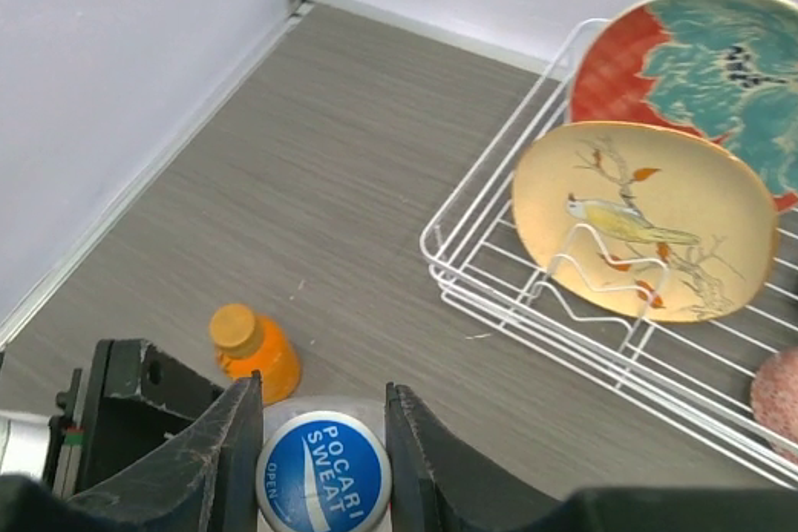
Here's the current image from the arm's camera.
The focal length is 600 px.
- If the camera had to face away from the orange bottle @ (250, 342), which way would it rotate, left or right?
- Right
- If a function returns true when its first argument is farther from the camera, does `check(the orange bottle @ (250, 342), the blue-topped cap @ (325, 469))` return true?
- Yes
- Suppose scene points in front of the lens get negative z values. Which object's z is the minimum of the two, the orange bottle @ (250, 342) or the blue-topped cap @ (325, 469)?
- The orange bottle
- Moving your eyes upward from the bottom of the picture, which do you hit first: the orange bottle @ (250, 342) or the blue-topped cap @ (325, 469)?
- The blue-topped cap
